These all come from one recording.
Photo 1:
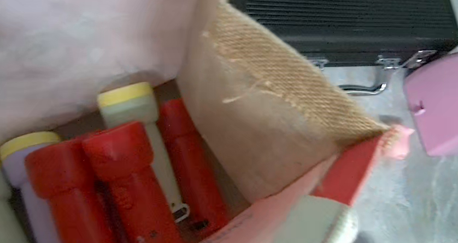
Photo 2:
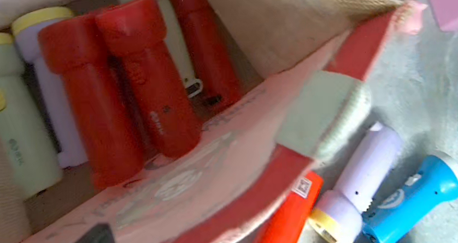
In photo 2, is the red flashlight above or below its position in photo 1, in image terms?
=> Above.
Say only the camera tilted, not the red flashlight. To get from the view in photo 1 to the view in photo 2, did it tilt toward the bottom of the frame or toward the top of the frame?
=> Toward the bottom of the frame.
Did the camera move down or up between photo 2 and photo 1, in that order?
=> Up.
